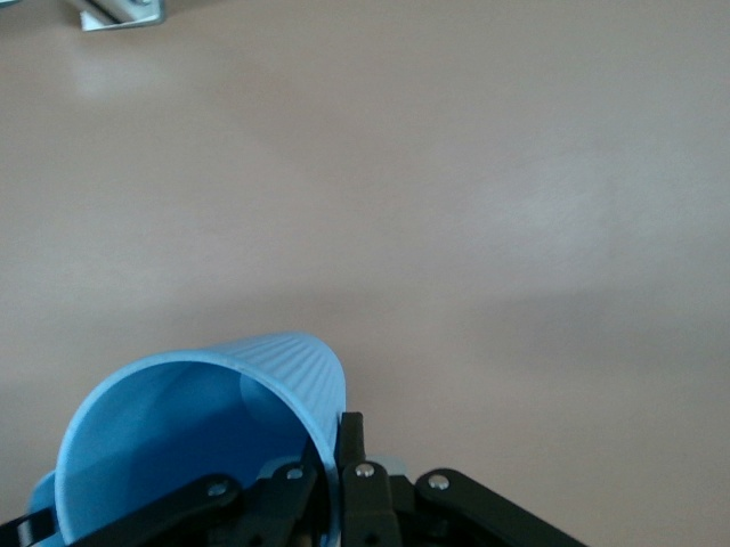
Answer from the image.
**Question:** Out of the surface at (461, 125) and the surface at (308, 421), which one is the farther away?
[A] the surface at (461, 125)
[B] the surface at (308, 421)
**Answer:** A

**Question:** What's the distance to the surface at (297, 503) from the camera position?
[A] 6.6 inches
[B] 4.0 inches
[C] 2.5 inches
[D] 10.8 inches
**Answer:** B

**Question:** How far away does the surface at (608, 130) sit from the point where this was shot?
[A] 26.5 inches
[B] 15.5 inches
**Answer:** B

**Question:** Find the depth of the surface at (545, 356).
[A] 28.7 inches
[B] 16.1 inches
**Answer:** B

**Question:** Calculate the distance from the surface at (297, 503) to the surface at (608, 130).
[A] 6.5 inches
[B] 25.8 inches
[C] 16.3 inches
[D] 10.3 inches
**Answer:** C

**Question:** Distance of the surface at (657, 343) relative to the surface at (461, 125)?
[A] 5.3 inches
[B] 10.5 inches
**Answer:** B

